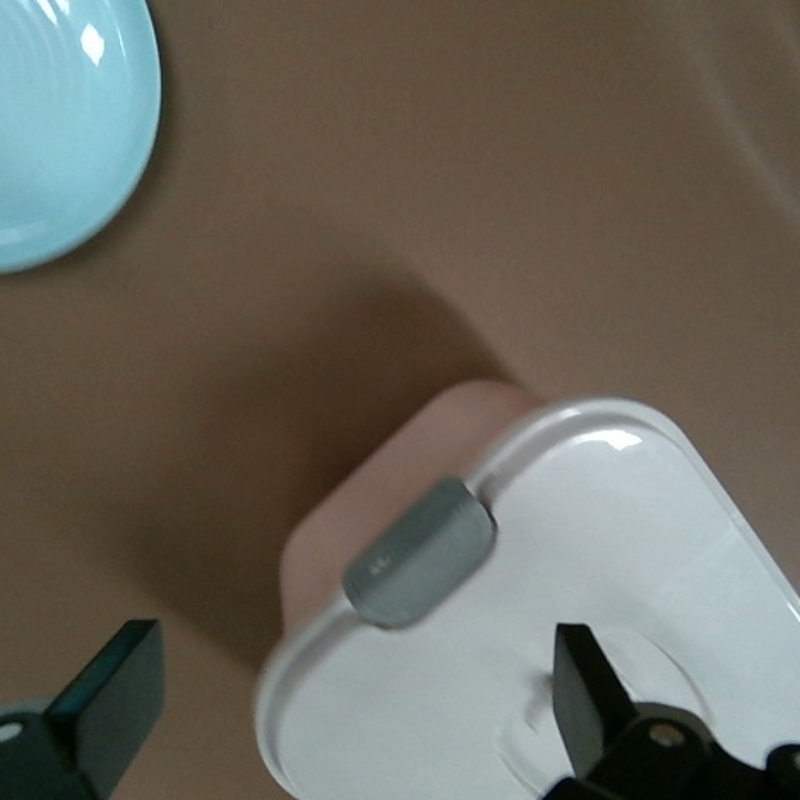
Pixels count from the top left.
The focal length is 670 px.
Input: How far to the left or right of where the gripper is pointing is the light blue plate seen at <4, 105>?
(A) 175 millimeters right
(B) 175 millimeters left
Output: (B)
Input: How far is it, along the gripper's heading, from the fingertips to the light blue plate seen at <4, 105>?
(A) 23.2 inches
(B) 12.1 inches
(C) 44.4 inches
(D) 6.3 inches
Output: (D)
